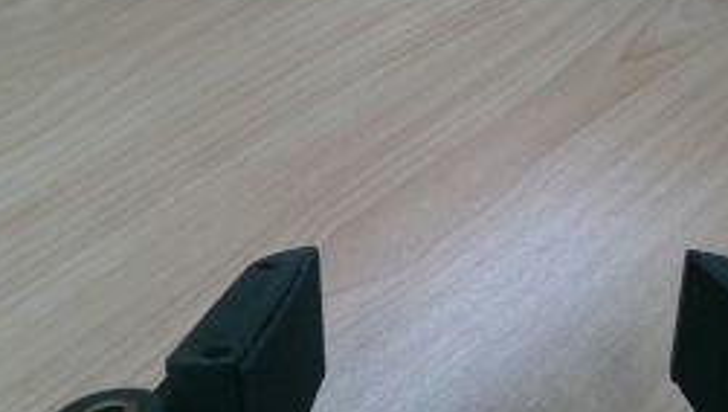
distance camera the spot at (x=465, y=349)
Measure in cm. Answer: 13.4 centimeters from the camera.
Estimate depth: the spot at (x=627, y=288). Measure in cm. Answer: About 13.7 centimeters.
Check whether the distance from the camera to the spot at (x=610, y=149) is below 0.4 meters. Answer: yes
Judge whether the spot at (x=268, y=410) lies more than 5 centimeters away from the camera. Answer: yes
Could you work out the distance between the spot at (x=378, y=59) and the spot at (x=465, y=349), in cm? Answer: Close to 11.0 centimeters.
